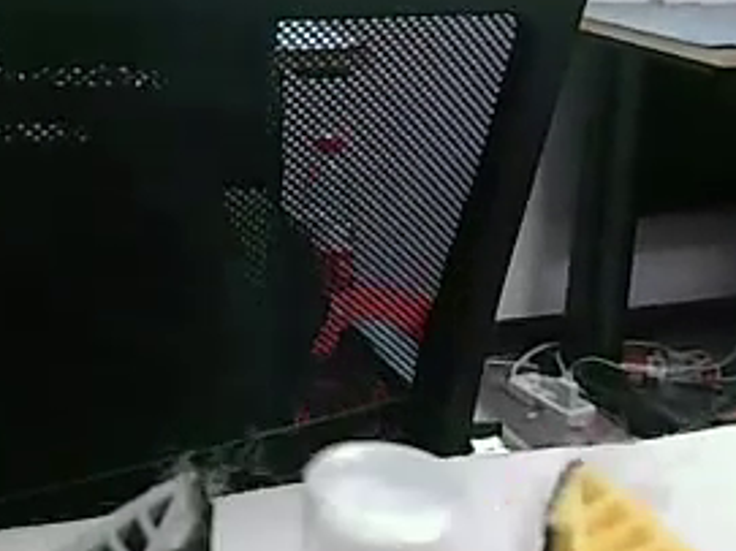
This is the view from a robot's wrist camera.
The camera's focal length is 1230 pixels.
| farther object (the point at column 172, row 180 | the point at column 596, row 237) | The point at column 596, row 237. |
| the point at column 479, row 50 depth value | 0.49 m. |
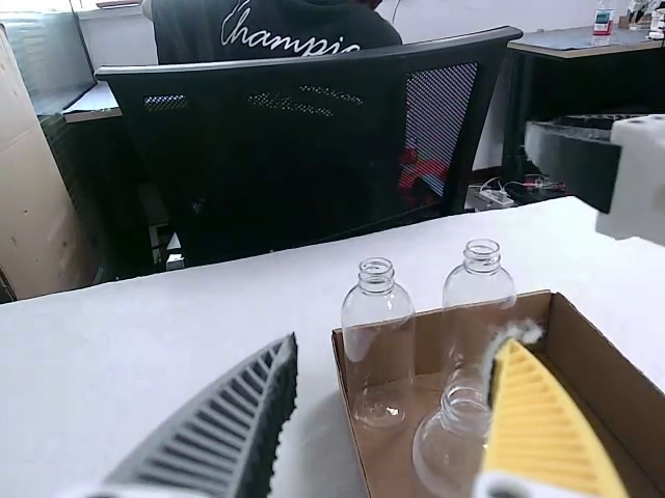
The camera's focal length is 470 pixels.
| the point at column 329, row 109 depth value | 0.64 m. |
